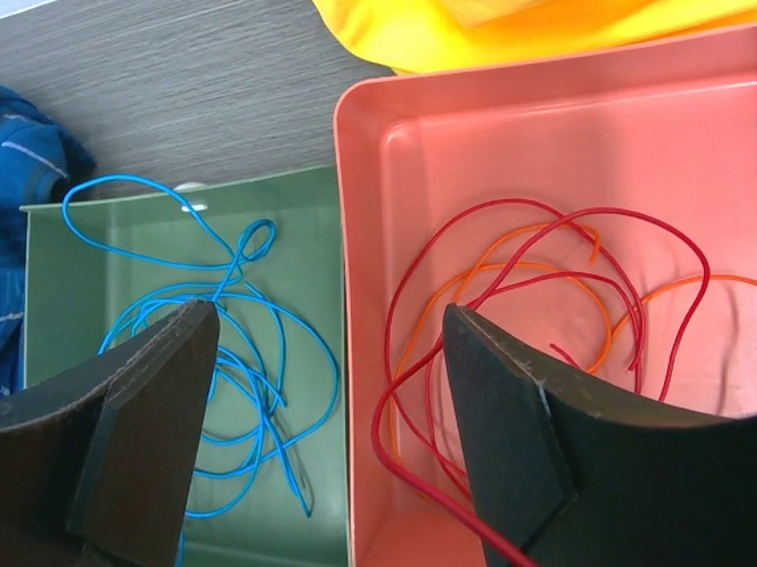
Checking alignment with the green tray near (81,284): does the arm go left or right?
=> left
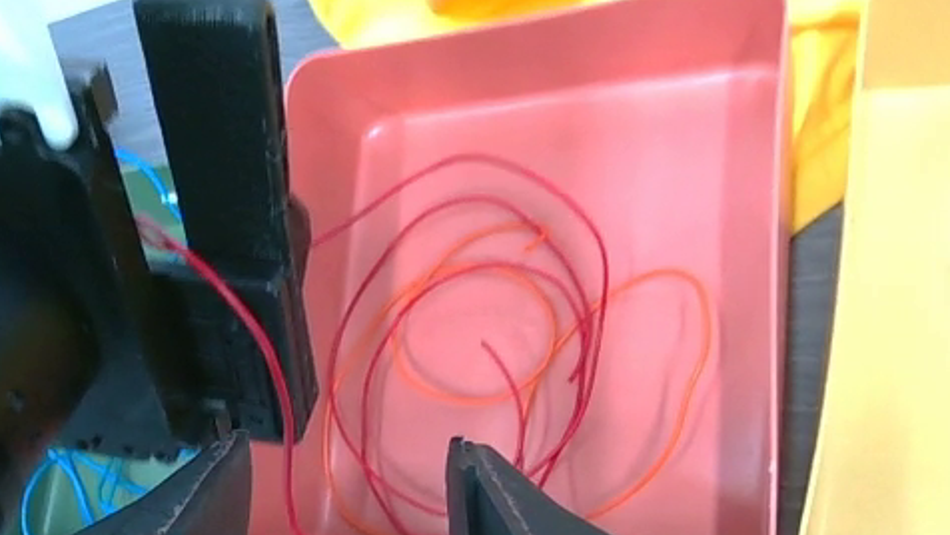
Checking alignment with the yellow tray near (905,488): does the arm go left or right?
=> right
